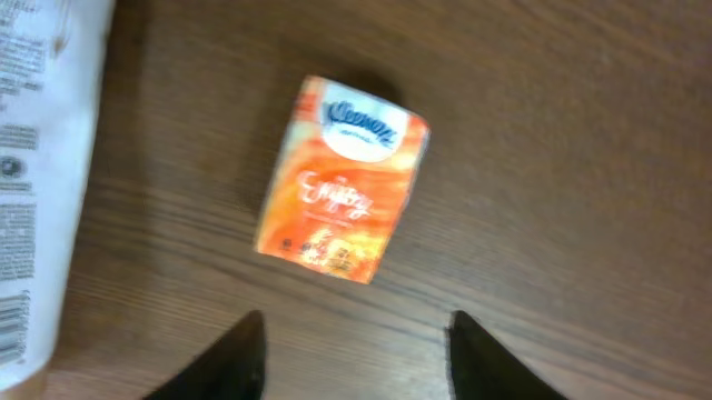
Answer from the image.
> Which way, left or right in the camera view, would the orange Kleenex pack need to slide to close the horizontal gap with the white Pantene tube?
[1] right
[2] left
2
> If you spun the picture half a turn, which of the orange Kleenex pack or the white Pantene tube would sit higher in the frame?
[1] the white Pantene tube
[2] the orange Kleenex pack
2
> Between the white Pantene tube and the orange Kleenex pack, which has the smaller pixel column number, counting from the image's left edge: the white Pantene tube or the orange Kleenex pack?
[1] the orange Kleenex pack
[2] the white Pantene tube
2
